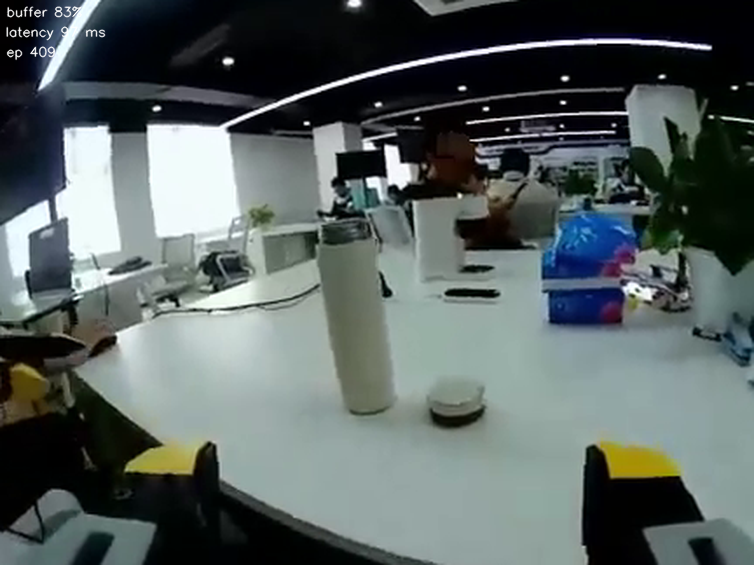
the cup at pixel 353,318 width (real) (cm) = 6.3
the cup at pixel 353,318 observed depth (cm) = 37.6
